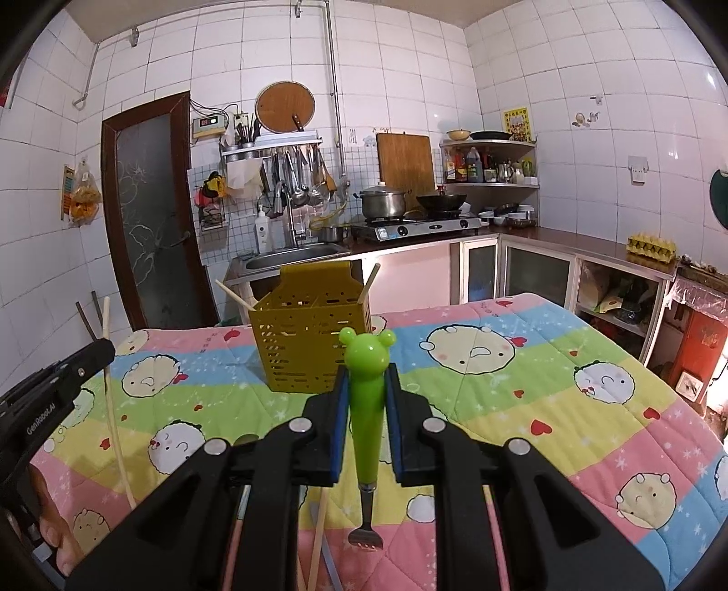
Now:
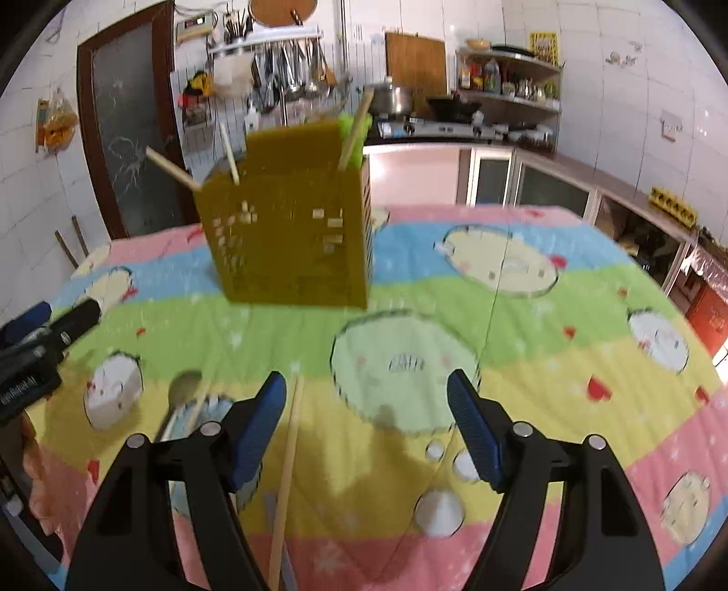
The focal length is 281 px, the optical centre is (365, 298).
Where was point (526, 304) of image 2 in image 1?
[486, 379]
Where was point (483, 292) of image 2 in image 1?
[455, 374]
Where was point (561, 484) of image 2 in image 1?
hidden
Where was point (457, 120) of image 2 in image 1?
[445, 215]
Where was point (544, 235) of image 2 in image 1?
[509, 321]
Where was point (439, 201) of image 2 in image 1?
[433, 294]
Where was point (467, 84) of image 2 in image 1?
[452, 176]
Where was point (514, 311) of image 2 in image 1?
[476, 384]
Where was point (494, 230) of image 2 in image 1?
[467, 326]
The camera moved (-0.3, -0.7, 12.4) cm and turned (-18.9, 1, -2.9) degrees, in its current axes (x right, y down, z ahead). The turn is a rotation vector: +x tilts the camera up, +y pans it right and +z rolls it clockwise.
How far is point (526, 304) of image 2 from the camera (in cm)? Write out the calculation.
Match in image 1: (486, 379)
Lens distortion: too large to triangulate
Depth by eye ≈ 24.5 cm
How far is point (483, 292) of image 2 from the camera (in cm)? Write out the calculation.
Match in image 1: (455, 374)
Lens distortion: too large to triangulate
Depth by eye ≈ 26.6 cm
